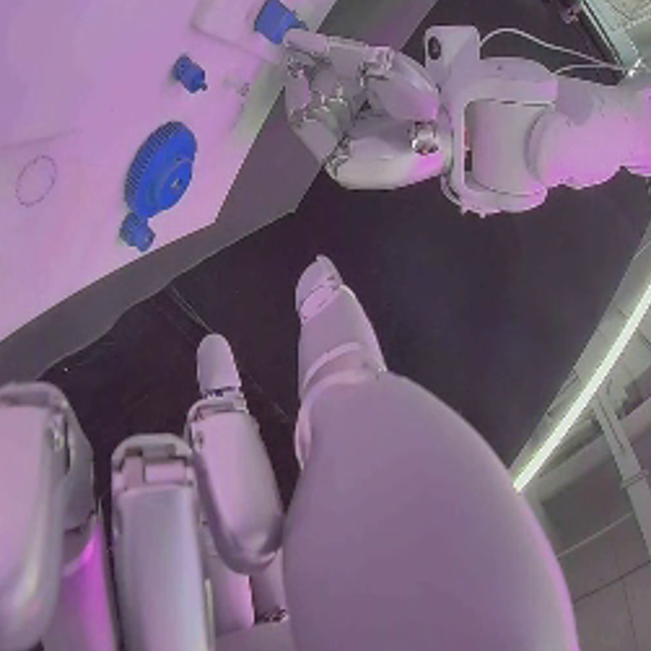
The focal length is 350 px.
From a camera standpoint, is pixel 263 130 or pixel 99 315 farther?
pixel 263 130

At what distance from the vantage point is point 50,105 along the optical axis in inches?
4.41

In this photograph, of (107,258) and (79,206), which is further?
(107,258)

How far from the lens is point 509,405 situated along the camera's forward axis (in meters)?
1.170

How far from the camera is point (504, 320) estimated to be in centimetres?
112.2

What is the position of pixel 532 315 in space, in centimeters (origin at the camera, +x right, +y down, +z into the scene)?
(73.1, -5.4, 112.6)

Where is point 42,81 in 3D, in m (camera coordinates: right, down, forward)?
(-0.109, -0.084, 0.103)

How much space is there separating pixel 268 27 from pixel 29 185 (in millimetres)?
156

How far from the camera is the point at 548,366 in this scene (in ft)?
3.802

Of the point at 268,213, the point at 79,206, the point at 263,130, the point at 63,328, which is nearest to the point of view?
the point at 79,206

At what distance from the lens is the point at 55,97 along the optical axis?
0.113 metres

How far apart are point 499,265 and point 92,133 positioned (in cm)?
116.6

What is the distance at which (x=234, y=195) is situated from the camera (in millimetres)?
416

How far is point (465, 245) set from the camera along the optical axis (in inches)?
42.16

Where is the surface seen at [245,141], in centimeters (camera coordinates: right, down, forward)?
(-8.0, -15.3, 34.2)

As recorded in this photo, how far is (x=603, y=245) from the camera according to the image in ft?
3.648

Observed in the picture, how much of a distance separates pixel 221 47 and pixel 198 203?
0.149 m

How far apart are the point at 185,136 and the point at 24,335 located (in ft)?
0.509

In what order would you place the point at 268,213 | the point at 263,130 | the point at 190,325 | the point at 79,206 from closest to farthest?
the point at 79,206 < the point at 263,130 < the point at 268,213 < the point at 190,325

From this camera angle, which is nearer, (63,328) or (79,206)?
(79,206)

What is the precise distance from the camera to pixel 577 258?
43.65 inches

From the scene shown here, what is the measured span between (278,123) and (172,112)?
197 mm

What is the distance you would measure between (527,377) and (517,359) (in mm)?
78
